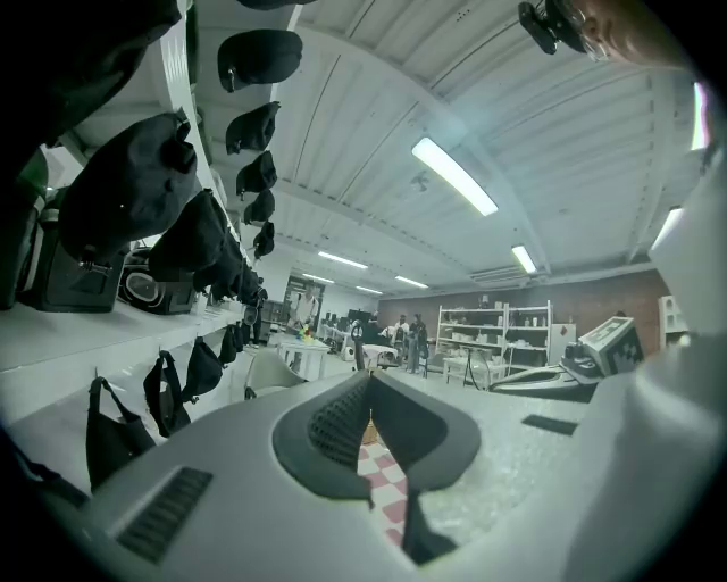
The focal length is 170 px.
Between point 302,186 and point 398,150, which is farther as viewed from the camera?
point 302,186

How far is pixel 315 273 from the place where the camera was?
14.644 feet

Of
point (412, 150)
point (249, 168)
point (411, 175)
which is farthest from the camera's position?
point (411, 175)

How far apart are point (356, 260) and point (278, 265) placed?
204.9 centimetres

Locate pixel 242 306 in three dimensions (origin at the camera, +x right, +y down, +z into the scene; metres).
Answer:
(-1.061, 0.165, 1.301)

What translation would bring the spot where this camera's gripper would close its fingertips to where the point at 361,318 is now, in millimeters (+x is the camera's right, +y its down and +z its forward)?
(-94, 792, 4433)

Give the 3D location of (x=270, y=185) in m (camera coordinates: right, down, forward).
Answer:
(-0.415, -0.448, 0.638)

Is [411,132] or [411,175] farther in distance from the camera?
[411,175]

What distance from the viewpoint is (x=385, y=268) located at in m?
4.765

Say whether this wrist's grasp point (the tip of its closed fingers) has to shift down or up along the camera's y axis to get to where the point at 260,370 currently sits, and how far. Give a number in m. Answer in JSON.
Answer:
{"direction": "down", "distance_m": 0.553}

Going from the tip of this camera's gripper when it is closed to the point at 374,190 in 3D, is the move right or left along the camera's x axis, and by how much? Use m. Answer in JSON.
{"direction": "right", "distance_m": 0.118}

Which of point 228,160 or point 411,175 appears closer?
point 228,160

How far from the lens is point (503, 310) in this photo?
3.378m

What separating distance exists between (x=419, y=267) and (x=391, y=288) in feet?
3.252

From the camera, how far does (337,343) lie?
4.303 metres

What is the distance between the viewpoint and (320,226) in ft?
10.703

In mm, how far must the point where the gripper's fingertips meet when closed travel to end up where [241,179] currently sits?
794

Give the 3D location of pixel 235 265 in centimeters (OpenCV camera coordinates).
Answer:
(-46.1, -7.8, 52.6)

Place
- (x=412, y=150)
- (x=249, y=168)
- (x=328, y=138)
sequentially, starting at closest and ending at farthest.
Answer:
(x=249, y=168) → (x=412, y=150) → (x=328, y=138)

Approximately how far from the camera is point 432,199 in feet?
6.924

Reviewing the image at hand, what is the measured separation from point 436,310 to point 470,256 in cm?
197.9

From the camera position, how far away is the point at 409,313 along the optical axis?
5.115 m

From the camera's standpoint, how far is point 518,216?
188.4 centimetres

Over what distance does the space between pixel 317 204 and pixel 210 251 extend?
237.2 cm

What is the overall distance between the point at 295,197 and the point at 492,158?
246.6 centimetres

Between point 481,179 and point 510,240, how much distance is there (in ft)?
5.397

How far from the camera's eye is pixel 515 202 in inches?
65.97
